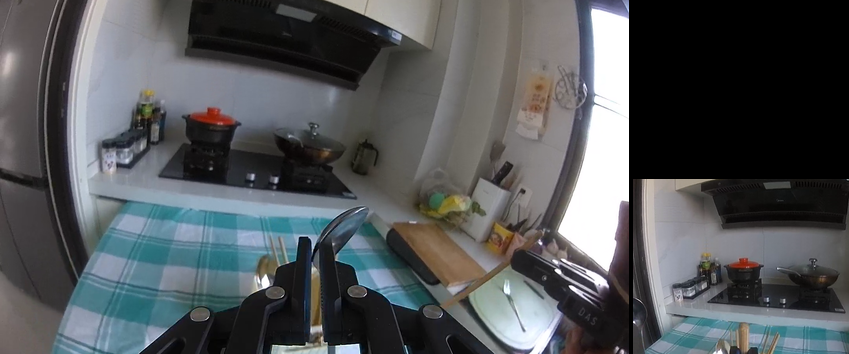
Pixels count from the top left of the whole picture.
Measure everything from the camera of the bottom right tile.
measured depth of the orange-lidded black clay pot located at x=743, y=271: 1024 millimetres.
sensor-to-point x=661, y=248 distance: 957 millimetres.
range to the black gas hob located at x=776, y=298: 969 millimetres.
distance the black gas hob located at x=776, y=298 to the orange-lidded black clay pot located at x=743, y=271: 246 millimetres.
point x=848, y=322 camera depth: 643 millimetres.
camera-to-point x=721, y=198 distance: 1137 millimetres.
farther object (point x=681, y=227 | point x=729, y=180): Point x=681, y=227.
